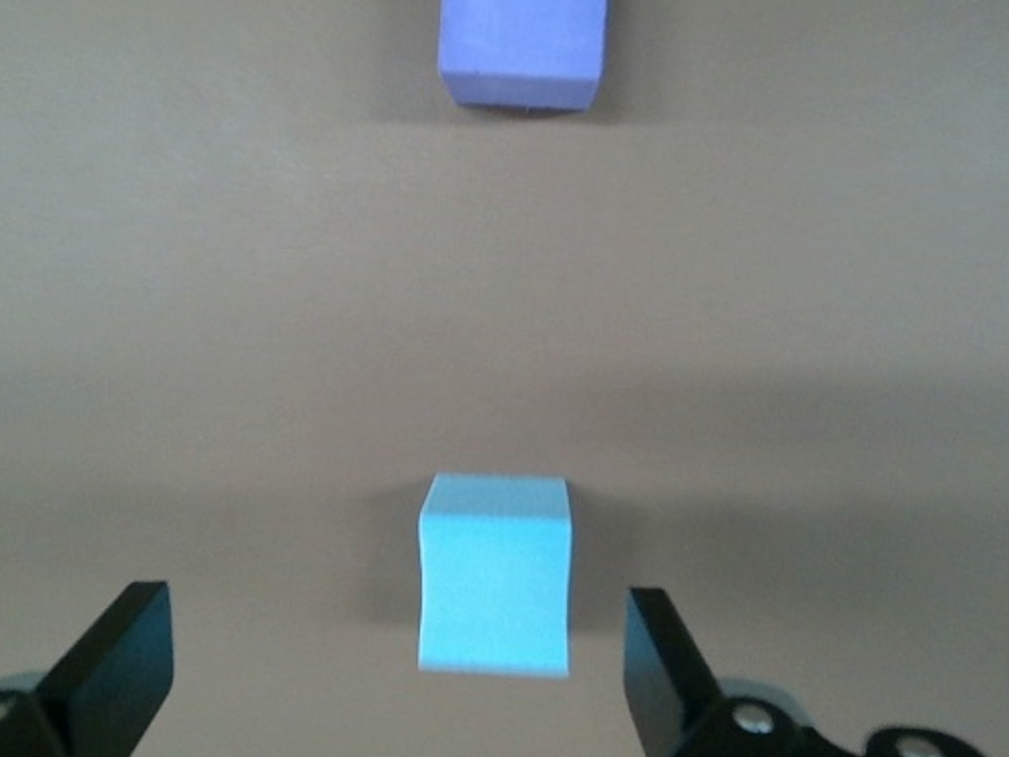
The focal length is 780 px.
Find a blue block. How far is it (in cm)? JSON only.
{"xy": [495, 531], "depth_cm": 29.9}
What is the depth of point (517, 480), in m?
0.355
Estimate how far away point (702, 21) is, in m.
0.334
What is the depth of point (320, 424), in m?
0.363
